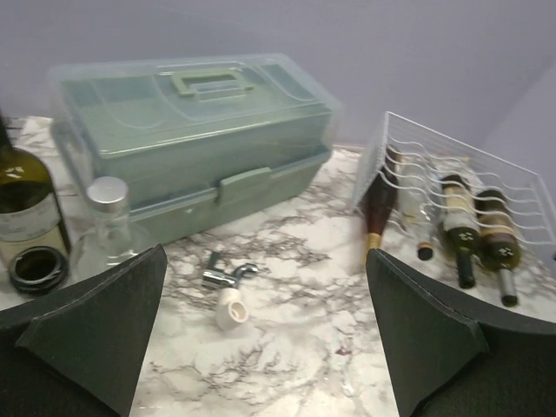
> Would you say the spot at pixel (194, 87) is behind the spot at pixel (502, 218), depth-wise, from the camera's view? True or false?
false
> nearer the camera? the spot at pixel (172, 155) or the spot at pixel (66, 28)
spot at pixel (172, 155)
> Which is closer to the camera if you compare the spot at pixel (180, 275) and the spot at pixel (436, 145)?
spot at pixel (180, 275)
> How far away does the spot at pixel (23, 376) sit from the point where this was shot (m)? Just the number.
0.067
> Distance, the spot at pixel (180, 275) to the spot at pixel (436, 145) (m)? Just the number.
0.720
